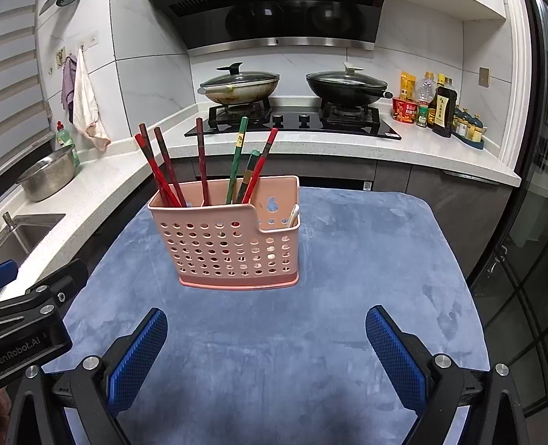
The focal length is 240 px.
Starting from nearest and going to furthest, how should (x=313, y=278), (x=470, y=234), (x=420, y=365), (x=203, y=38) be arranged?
(x=420, y=365), (x=313, y=278), (x=470, y=234), (x=203, y=38)

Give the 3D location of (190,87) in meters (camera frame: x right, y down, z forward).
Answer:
(-0.433, -0.728, 1.112)

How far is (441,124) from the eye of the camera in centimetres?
81.0

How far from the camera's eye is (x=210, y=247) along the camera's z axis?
304 millimetres

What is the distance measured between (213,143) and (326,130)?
0.365m

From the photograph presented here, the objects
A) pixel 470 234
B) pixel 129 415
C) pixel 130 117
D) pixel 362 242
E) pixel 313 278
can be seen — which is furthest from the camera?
pixel 470 234

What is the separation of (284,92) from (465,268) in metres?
1.241

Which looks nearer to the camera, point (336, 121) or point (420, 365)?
point (420, 365)

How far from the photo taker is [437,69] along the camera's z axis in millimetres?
875

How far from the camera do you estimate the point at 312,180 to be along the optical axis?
77.1 centimetres

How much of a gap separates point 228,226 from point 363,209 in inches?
12.58

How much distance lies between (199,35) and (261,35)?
0.291 metres

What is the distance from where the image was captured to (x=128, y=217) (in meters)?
0.588

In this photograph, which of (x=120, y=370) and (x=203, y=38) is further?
(x=203, y=38)

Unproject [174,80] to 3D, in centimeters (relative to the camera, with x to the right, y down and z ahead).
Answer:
(-45.9, -67.9, 95.0)

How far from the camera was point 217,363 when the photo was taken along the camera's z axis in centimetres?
26.1

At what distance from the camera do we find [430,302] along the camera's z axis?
0.997ft

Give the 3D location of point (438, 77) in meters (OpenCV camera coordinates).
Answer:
(0.746, -0.680, 0.783)

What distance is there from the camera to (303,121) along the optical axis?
794mm

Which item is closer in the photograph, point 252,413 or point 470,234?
point 252,413

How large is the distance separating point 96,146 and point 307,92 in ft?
3.244

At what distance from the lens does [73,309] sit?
1.030 ft

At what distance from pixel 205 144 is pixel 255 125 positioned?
0.688 ft
